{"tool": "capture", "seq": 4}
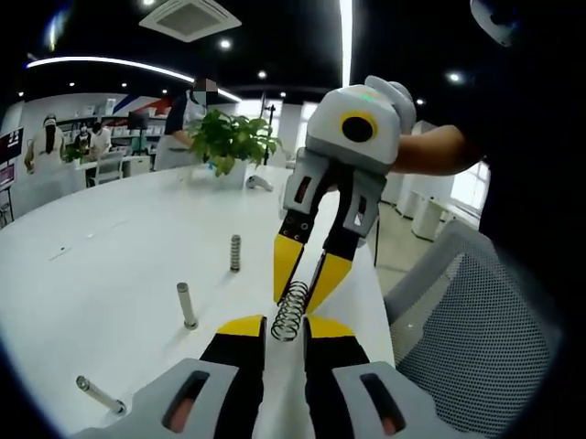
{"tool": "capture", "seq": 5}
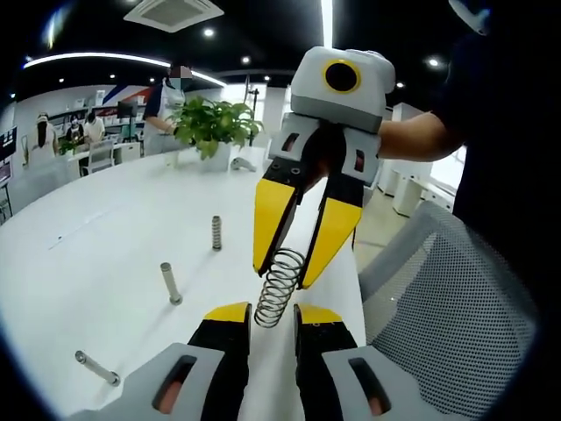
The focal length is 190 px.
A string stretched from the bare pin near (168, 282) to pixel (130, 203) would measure 371 mm.
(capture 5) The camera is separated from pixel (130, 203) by 383 mm.
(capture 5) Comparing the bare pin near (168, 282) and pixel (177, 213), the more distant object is pixel (177, 213).
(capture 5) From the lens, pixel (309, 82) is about 110 mm away.
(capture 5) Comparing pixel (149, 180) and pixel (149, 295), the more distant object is pixel (149, 180).
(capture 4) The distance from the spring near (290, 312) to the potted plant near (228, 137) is 695 mm.
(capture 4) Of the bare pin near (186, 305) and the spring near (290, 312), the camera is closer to the spring.
